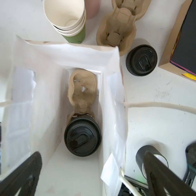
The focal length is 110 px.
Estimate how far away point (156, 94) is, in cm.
37.5
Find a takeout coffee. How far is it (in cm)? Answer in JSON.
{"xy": [82, 137], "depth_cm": 25.3}
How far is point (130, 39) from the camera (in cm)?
31.4
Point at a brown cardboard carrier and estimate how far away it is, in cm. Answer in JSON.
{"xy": [83, 88], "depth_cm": 32.7}
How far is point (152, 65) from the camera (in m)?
0.33
